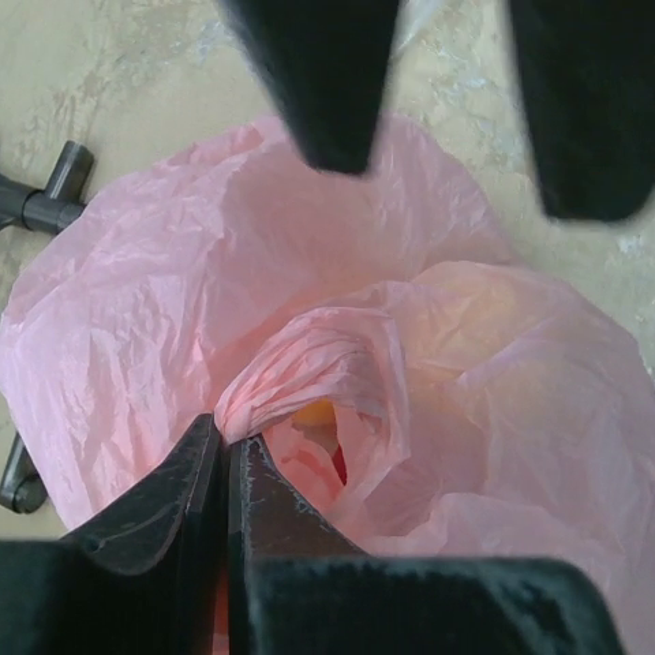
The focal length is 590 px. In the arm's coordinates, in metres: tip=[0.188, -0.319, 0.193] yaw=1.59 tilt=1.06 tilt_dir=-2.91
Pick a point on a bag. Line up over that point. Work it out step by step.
Bag: pixel (385, 385)
Spot straight below the gripper: (360, 433)
Error right in the image ≈ 0.038 m
Error up in the image ≈ 0.010 m
Image right, in the arm's axes = (cos(yaw), sin(yaw)) = (cos(1.59), sin(1.59)) = (-0.019, 1.000)
Image up, in the arm's axes = (-sin(yaw), cos(yaw)) = (-1.000, -0.019)
Move = error right × image right + error up × image up = 0.038 × (-0.019, 1.000) + 0.010 × (-1.000, -0.019) = (-0.011, 0.038) m
New position = tip + move = (0.188, -0.319) + (-0.011, 0.038) = (0.177, -0.281) m
Length of the move = √((-0.011)² + 0.038²) = 0.040 m
Lined up to begin with (within 0.02 m)? 0.040 ≥ 0.02, so no
